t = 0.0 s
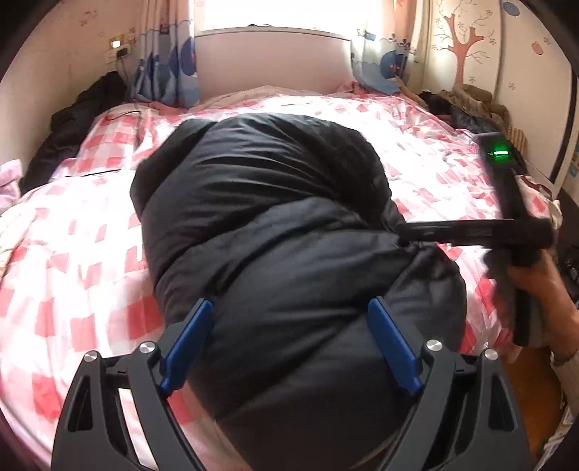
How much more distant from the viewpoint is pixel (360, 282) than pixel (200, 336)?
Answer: The range offset of pixel (360, 282) beyond pixel (200, 336) is 2.3 cm.
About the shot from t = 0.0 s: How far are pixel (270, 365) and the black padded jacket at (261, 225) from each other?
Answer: The distance separating pixel (270, 365) and the black padded jacket at (261, 225) is roughly 7.6 cm.
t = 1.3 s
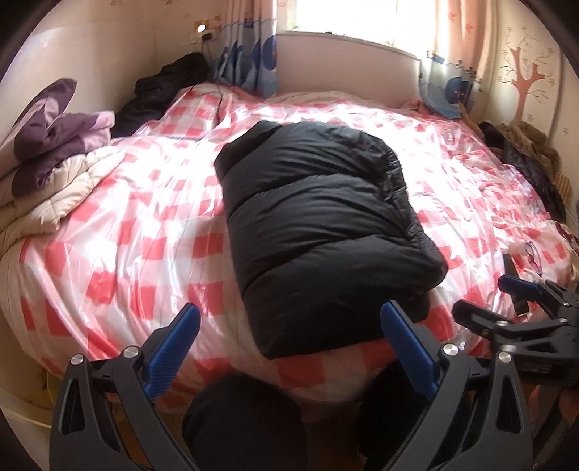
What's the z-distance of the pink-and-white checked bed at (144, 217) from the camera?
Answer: The range from the camera to the pink-and-white checked bed at (144, 217) is 34.7 cm.
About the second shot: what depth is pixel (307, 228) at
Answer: Pixel (307, 228) appears at a camera distance of 20.3 cm.
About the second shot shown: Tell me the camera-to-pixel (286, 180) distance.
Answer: From where the picture was taken, pixel (286, 180) is about 24.9 cm away.
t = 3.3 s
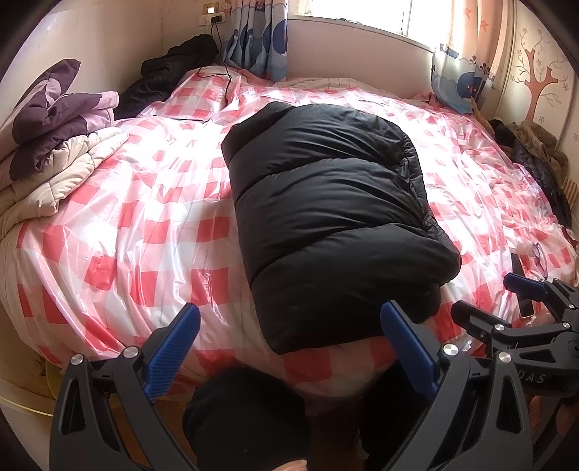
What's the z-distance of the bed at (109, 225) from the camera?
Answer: The bed at (109, 225) appears at a camera distance of 27.2 cm.
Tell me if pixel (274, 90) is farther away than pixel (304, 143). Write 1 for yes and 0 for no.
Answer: 1
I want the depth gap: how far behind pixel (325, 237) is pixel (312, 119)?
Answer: Compared with pixel (325, 237), pixel (312, 119) is farther from the lens by 8.0 cm.
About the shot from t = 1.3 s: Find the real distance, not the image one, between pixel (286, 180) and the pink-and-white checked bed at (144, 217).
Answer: The segment joining pixel (286, 180) and the pink-and-white checked bed at (144, 217) has a length of 28.7 cm.
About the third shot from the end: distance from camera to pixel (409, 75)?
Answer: Pixel (409, 75) is at a depth of 103.0 cm.
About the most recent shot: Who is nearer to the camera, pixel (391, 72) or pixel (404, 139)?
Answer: For pixel (391, 72) versus pixel (404, 139), closer to the camera is pixel (404, 139).
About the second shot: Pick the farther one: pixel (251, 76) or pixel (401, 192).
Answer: Between pixel (251, 76) and pixel (401, 192), the one lying at greater depth is pixel (251, 76).
